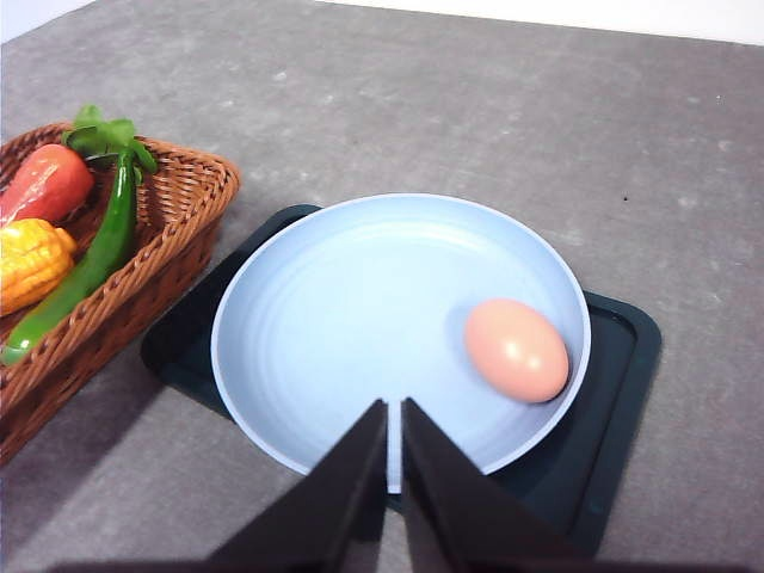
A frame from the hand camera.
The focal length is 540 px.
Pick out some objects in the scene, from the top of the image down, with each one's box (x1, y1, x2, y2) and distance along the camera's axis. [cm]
- brown wicker basket: [0, 123, 239, 466], 37.5 cm
- red vegetable: [0, 144, 94, 226], 36.2 cm
- green chili pepper: [0, 148, 136, 365], 34.2 cm
- light blue plate: [211, 195, 590, 474], 32.1 cm
- black tray: [141, 205, 661, 555], 24.5 cm
- yellow corn: [0, 218, 76, 315], 31.7 cm
- orange egg: [464, 298, 568, 402], 25.3 cm

